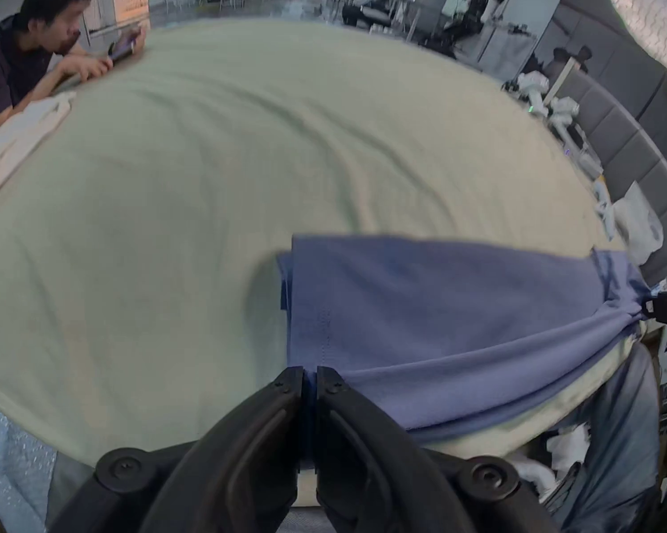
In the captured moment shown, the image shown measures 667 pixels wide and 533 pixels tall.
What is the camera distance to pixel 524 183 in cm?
33.2

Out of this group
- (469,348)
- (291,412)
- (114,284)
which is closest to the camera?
(291,412)

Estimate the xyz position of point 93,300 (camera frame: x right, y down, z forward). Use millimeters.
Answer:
(-172, 25, 126)

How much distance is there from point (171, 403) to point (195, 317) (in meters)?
0.057

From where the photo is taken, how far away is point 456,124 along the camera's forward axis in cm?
35.7

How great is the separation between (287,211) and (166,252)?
99 mm

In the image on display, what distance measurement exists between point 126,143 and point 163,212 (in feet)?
0.434

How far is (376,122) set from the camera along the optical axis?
28.8 cm

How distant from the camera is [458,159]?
297 mm

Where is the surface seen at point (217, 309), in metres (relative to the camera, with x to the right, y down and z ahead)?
(-0.074, 0.028, 0.149)

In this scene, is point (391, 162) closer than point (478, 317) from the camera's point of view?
No

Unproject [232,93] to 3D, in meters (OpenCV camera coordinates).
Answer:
(-0.129, -0.230, 0.264)

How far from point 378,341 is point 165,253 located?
16.2 centimetres

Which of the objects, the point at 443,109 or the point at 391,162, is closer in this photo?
the point at 391,162

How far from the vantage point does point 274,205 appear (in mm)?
195

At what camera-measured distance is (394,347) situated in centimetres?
15.9

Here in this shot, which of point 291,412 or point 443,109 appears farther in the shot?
point 443,109

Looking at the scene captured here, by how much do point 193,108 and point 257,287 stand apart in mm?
252

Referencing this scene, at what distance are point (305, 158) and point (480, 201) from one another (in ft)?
0.676

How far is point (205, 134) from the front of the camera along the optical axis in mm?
218

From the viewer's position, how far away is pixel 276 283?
16.7 cm

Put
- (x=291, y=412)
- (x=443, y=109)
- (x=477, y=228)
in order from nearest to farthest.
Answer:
1. (x=291, y=412)
2. (x=477, y=228)
3. (x=443, y=109)

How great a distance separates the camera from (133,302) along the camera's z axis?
135 millimetres
